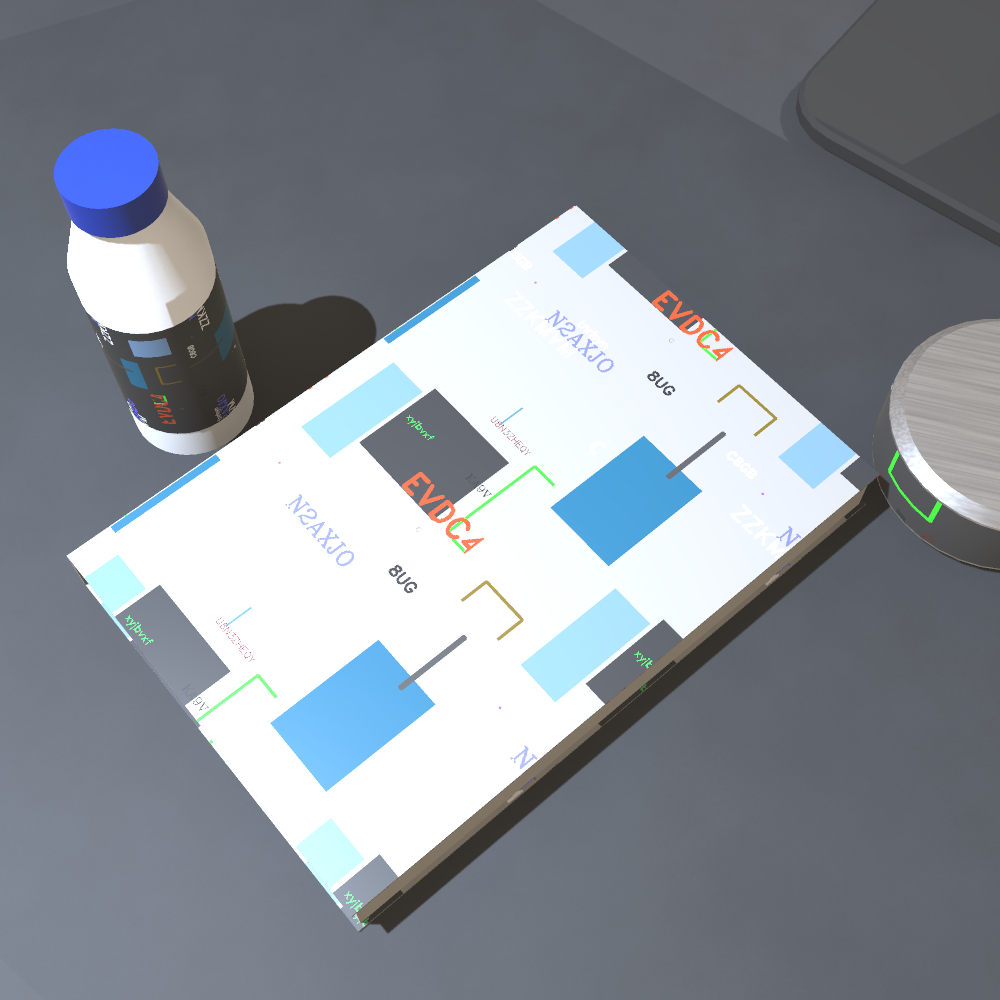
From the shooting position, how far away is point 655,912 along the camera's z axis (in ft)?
1.423

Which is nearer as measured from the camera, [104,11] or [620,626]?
[620,626]

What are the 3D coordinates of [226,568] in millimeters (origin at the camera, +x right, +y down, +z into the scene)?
(-90, 22, 466)

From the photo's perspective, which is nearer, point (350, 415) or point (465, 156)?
point (350, 415)

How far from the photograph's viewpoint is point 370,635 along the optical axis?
454 mm

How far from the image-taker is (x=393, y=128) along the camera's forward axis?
584 millimetres

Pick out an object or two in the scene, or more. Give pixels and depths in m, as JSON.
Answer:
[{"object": "book", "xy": [468, 552], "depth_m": 0.468}]

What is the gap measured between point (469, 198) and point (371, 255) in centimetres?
4.7

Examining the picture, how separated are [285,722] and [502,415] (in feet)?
0.426

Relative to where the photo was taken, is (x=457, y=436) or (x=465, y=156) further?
(x=465, y=156)

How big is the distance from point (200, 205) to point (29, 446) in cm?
12.2

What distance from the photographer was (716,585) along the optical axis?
0.461 meters

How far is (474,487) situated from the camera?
18.86 inches

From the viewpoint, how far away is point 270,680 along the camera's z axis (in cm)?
44.7

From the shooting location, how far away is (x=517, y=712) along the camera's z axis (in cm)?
44.1

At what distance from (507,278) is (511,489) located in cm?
8.8

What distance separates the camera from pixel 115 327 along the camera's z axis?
1.456 ft

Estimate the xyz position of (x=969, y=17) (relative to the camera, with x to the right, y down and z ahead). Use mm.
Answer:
(197, -202, 597)
